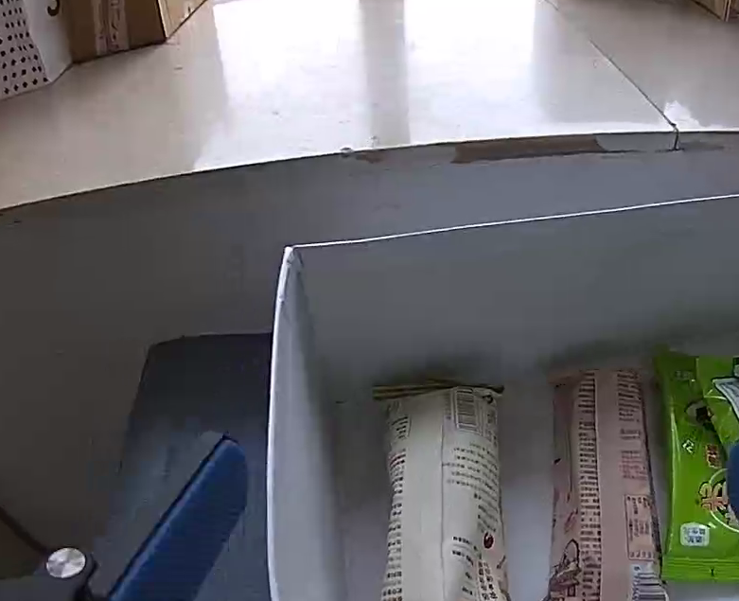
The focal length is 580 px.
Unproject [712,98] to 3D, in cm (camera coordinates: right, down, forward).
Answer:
(24.1, -14.6, 34.5)

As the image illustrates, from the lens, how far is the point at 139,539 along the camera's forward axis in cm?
8.2

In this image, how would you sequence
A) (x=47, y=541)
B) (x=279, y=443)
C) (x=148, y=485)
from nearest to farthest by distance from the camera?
(x=279, y=443) → (x=148, y=485) → (x=47, y=541)

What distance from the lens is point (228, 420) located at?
362 millimetres

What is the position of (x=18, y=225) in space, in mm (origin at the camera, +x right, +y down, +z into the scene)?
(-247, -46, 349)

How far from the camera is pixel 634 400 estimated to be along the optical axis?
294mm

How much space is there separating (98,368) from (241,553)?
222 millimetres

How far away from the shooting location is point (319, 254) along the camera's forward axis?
282 mm

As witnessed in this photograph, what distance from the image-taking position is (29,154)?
40.4cm

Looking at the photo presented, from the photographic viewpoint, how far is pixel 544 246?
0.284 meters

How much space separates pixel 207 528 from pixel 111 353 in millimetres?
371

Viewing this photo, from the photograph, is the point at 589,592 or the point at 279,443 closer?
the point at 279,443

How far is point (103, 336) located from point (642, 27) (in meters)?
0.551

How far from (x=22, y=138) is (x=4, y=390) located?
8.74 inches

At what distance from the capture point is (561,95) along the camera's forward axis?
14.19 inches

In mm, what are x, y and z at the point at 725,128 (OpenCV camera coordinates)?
(226, -112, 312)

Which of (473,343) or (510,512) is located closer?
(510,512)

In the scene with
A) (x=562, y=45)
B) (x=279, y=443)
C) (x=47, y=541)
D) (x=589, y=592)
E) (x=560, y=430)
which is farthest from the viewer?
(x=47, y=541)

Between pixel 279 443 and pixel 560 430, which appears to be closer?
pixel 279 443

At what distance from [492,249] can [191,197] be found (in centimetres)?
18.4

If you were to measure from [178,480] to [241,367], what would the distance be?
0.991 ft

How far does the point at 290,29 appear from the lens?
0.537m

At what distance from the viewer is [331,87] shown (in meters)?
0.404
